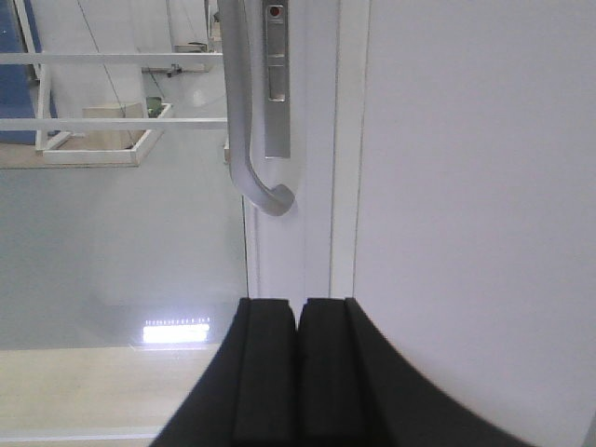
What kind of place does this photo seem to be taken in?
Indoors, by a glass door or partition
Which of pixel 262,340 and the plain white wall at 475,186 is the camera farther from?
the plain white wall at 475,186
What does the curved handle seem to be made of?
Metal
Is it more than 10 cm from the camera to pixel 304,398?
no
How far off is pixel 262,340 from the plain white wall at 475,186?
52.2 cm
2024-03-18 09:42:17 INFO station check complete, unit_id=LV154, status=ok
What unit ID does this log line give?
The unit ID is LV154.
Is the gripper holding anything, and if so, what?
No, nothing
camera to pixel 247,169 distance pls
49.0 cm
